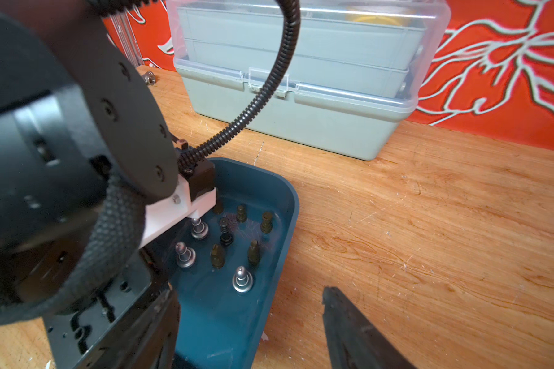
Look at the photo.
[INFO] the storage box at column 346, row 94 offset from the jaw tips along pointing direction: 26.4 centimetres.
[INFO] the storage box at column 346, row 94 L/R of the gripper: Right.
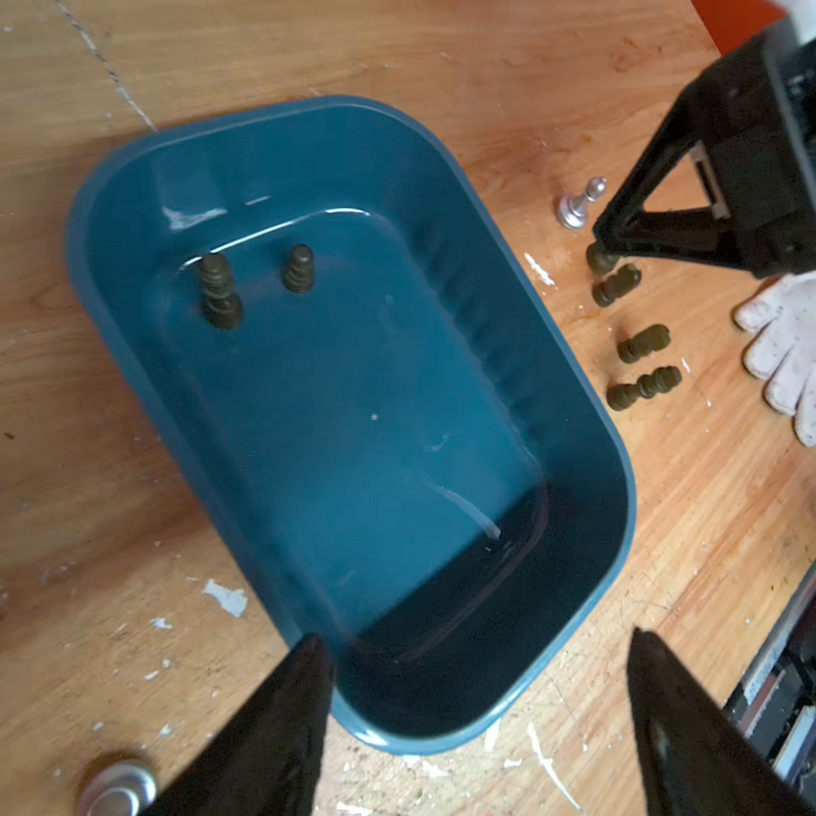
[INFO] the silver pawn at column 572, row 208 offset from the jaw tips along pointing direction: 29.2 centimetres.
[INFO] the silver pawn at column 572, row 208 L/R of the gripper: Right.
